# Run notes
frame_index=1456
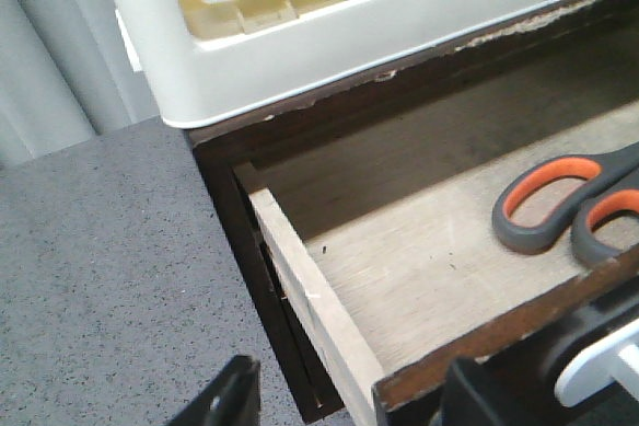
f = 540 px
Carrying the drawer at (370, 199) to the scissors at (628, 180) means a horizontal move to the right in the frame.
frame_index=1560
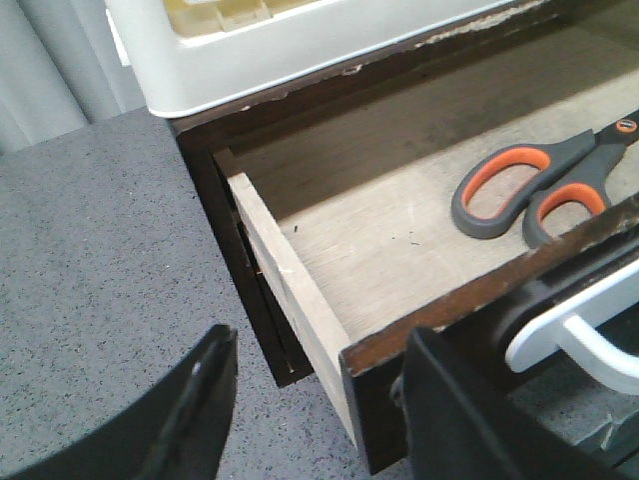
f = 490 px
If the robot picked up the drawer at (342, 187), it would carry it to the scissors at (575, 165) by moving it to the right in the frame.
